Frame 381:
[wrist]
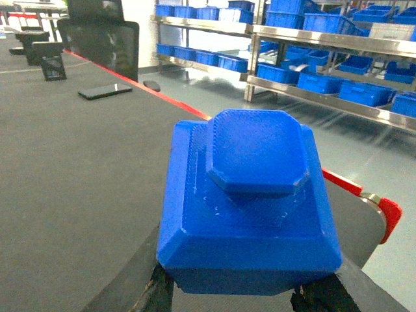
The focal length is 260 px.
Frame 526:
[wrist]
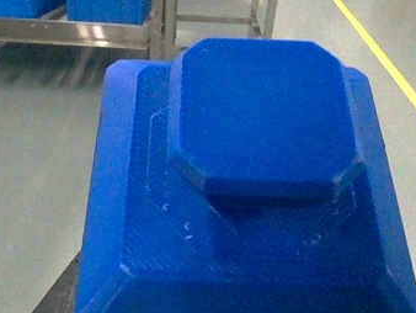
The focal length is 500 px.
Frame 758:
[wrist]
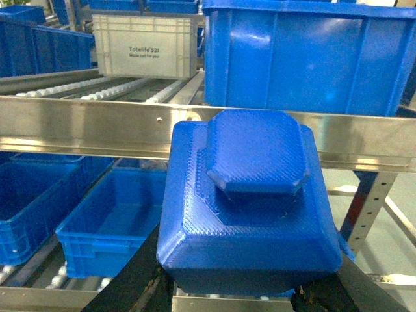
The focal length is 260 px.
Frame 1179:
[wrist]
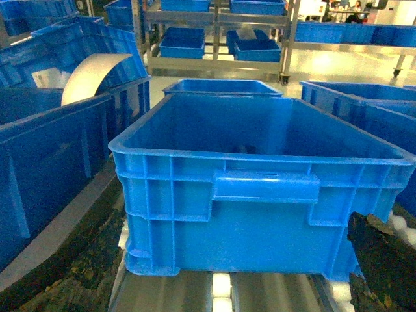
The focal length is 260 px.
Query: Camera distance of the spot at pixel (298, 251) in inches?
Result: Approximately 12.1 in
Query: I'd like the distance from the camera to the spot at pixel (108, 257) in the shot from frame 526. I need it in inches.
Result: Approximately 2.5 in
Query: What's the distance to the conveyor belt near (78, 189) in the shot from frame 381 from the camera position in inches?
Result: Approximately 17.6 in
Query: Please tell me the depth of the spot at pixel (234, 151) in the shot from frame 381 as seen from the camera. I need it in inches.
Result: Approximately 2.5 in
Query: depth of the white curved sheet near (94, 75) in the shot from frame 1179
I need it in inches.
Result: Approximately 22.4 in
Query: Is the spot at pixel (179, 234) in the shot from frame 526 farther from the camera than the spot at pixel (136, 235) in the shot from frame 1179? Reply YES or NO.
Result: NO
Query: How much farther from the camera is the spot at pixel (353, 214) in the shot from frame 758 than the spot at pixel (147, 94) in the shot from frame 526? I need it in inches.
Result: 27.0 in
